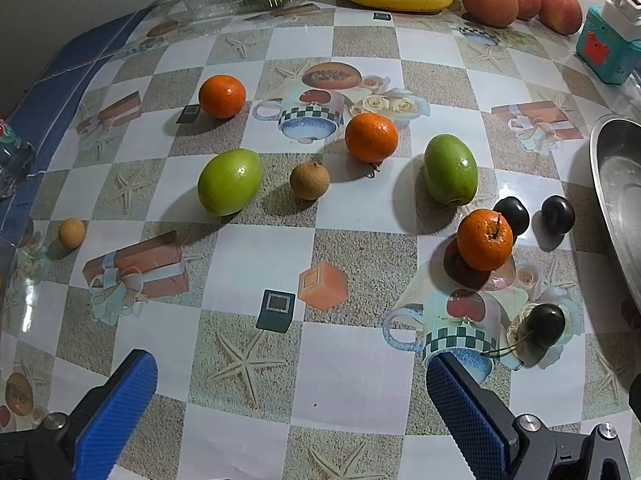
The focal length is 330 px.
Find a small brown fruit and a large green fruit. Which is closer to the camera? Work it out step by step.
Small brown fruit: at (308, 179), depth ~ 19.8 cm
Large green fruit: at (449, 160), depth ~ 17.4 cm
Comparison: 17.4 < 19.8
Answer: large green fruit
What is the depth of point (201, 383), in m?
0.184
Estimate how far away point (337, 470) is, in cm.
15.3
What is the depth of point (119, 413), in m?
0.078
